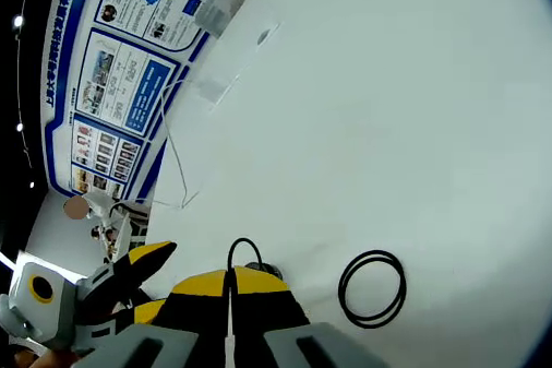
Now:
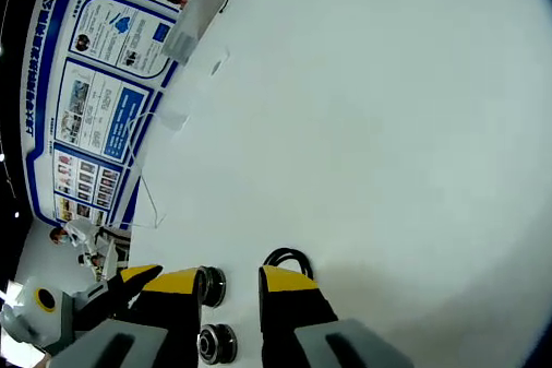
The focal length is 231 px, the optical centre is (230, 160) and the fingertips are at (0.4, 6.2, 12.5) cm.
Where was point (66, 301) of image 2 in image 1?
[67, 290]
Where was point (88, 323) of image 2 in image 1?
[95, 317]
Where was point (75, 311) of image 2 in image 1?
[78, 301]
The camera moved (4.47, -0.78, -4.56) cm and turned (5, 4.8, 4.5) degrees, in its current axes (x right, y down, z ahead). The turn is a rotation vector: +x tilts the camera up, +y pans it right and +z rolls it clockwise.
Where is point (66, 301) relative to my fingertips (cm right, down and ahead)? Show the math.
In image 1: (67, 290)
Lens distortion: too large to triangulate
Estimated depth ≈ 17.4 cm
Right of the camera ≈ -18.6 cm
Down from the camera ≈ 16.0 cm
Offset = (right, down, depth) − fingertips = (-18.6, 16.0, 17.4) − (0.4, 6.2, 12.5) = (-19.0, 9.8, 4.9) cm
Between the fingers? no
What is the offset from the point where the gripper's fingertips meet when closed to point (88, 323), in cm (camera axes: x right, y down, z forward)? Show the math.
In image 1: (95, 317)
Lens distortion: too large to triangulate
Estimated depth ≈ 17.1 cm
Right of the camera ≈ -15.6 cm
Down from the camera ≈ 18.0 cm
Offset = (right, down, depth) − fingertips = (-15.6, 18.0, 17.1) − (0.4, 6.2, 12.5) = (-16.0, 11.8, 4.6) cm
Between the fingers? no
